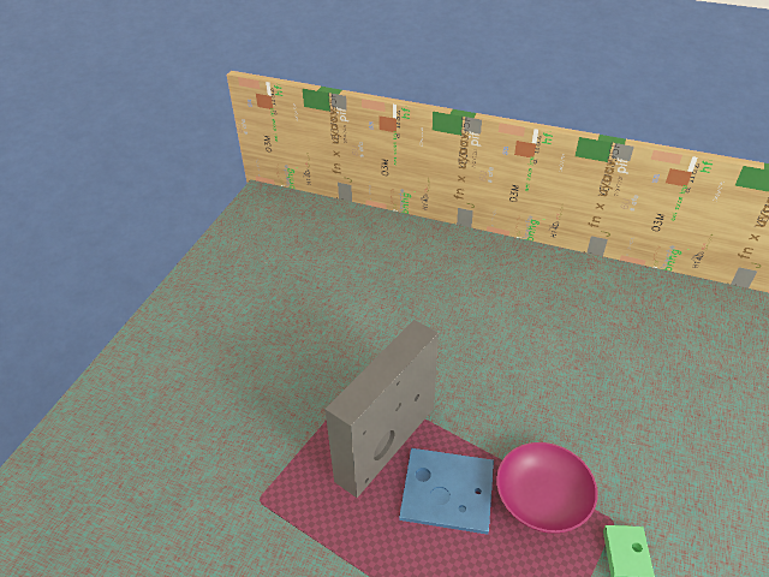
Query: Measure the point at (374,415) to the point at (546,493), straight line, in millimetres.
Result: 291 mm.
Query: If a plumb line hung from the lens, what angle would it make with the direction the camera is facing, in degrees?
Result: 46 deg.
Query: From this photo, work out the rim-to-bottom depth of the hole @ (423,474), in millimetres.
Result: 8 mm.
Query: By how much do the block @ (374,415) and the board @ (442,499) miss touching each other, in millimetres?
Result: 17 mm.
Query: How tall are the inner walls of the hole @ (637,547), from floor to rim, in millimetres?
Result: 14 mm.
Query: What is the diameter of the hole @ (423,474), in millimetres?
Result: 23 mm.
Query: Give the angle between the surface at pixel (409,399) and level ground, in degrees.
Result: 90 deg.
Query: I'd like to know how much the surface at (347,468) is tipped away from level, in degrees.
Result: 90 deg.
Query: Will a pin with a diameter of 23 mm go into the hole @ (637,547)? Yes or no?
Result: No.
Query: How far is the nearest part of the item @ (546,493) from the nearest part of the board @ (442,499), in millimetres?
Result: 16 mm.
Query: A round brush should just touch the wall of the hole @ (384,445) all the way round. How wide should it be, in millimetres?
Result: 50 mm.
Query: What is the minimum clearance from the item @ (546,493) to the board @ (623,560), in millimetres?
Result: 25 mm.
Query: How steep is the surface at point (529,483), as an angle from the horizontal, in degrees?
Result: 0 deg.
